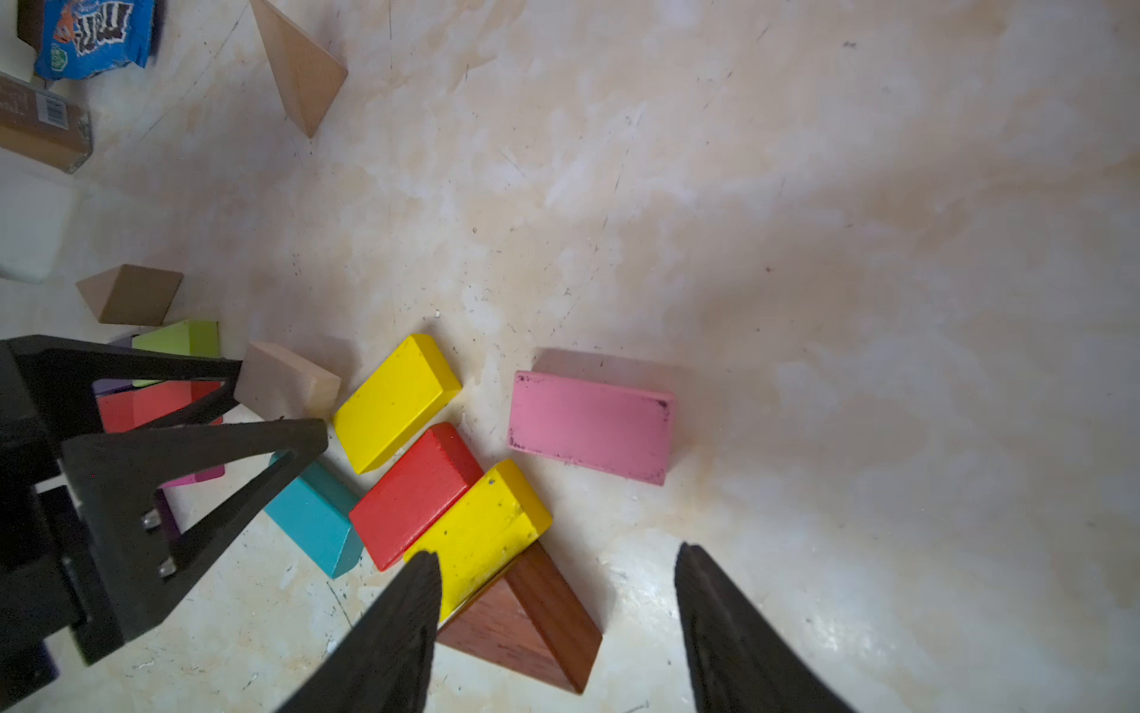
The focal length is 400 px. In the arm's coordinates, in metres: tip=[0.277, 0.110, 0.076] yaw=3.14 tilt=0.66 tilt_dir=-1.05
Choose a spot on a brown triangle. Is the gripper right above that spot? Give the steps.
Brown triangle: at (524, 625)
Spot straight below the gripper: (621, 496)
Gap right in the picture ≈ -0.028 m
Gap up in the picture ≈ -0.035 m
Picture right, in the arm's axes = (cos(yaw), sin(yaw)) = (cos(3.14), sin(3.14)) = (-1.000, 0.002)
Picture up, in the arm's axes = (-sin(yaw), cos(yaw)) = (-0.002, -1.000)
Move = gap right × picture right + gap up × picture up = -0.028 × (-1.000, 0.002) + (-0.035) × (-0.002, -1.000) = (0.028, 0.035) m
Target = tip + move = (0.277, 0.110) + (0.028, 0.035) = (0.305, 0.145) m
Length of the move = √(0.028² + 0.035²) = 0.045 m
Lined up (within 0.02 m)? 0.045 ≥ 0.02, so no
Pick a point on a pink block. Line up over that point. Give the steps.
Pink block: at (603, 426)
Spot straight below the gripper: (621, 496)
Gap right in the picture ≈ -0.003 m
Gap up in the picture ≈ 0.027 m
Picture right, in the arm's axes = (cos(yaw), sin(yaw)) = (cos(3.14), sin(3.14)) = (-1.000, 0.002)
Picture up, in the arm's axes = (-sin(yaw), cos(yaw)) = (-0.002, -1.000)
Move = gap right × picture right + gap up × picture up = -0.003 × (-1.000, 0.002) + 0.027 × (-0.002, -1.000) = (0.003, -0.027) m
Target = tip + move = (0.277, 0.110) + (0.003, -0.027) = (0.280, 0.083) m
Length of the move = √(0.003² + (-0.027)²) = 0.027 m
Lined up already (within 0.02 m)? 0.027 ≥ 0.02, so no
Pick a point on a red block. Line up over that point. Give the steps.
Red block: at (437, 469)
Spot straight below the gripper: (621, 496)
Gap right in the picture ≈ -0.076 m
Gap up in the picture ≈ 0.008 m
Picture right, in the arm's axes = (cos(yaw), sin(yaw)) = (cos(3.14), sin(3.14)) = (-1.000, 0.002)
Picture up, in the arm's axes = (-sin(yaw), cos(yaw)) = (-0.002, -1.000)
Move = gap right × picture right + gap up × picture up = -0.076 × (-1.000, 0.002) + 0.008 × (-0.002, -1.000) = (0.076, -0.008) m
Target = tip + move = (0.277, 0.110) + (0.076, -0.008) = (0.353, 0.102) m
Length of the move = √(0.076² + (-0.008)²) = 0.076 m
Lined up already (within 0.02 m)? 0.076 ≥ 0.02, so no
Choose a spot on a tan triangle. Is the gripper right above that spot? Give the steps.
Tan triangle: at (310, 75)
Spot straight below the gripper: (621, 496)
Gap right in the picture ≈ -0.153 m
Gap up in the picture ≈ 0.189 m
Picture right, in the arm's axes = (cos(yaw), sin(yaw)) = (cos(3.14), sin(3.14)) = (-1.000, 0.002)
Picture up, in the arm's axes = (-sin(yaw), cos(yaw)) = (-0.002, -1.000)
Move = gap right × picture right + gap up × picture up = -0.153 × (-1.000, 0.002) + 0.189 × (-0.002, -1.000) = (0.153, -0.189) m
Target = tip + move = (0.277, 0.110) + (0.153, -0.189) = (0.430, -0.079) m
Length of the move = √(0.153² + (-0.189)²) = 0.243 m
Lined up (within 0.02 m)? 0.243 ≥ 0.02, so no
